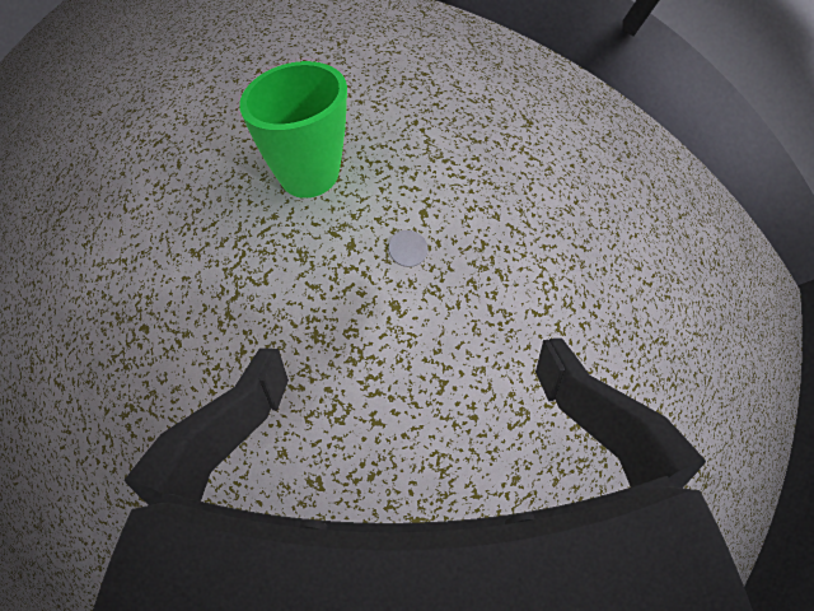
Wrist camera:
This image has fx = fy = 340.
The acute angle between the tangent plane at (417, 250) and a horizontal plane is 0°.
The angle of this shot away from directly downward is 15°.
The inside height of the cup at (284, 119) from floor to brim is 2.7 inches.
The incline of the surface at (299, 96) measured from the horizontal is 86°.
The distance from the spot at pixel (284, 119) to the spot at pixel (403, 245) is 4.4 inches.
